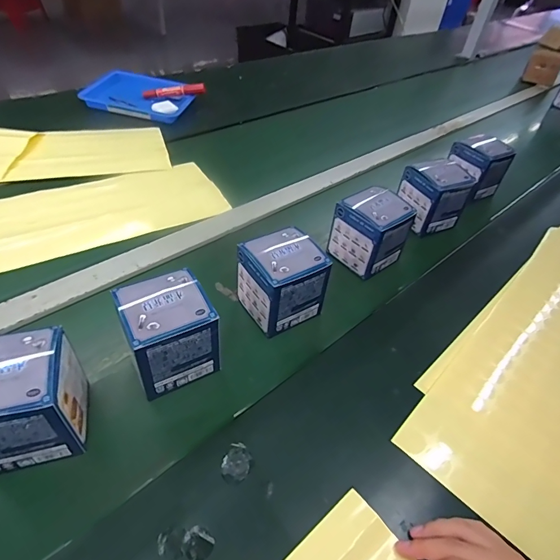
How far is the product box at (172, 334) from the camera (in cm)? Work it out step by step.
Edges: (153, 277), (190, 383)
Physical span ≈ 11.6 cm
Apparent span = √((190 - 153)² + (383 - 277)²) = 112 px
Focal length ≈ 380 px
Distance = focal length · physical span / apparent span = 380 · 11.6 / 112 = 39.4 cm
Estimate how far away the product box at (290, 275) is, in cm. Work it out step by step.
Edges: (283, 228), (282, 331)
Physical span ≈ 12.6 cm
Apparent span = √((283 - 282)² + (331 - 228)²) = 103 px
Distance = focal length · physical span / apparent span = 380 · 12.6 / 103 = 46.5 cm
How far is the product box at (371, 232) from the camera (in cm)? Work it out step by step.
Edges: (394, 193), (342, 264)
Physical span ≈ 12.7 cm
Apparent span = √((394 - 342)² + (264 - 193)²) = 88 px
Distance = focal length · physical span / apparent span = 380 · 12.7 / 88 = 54.8 cm
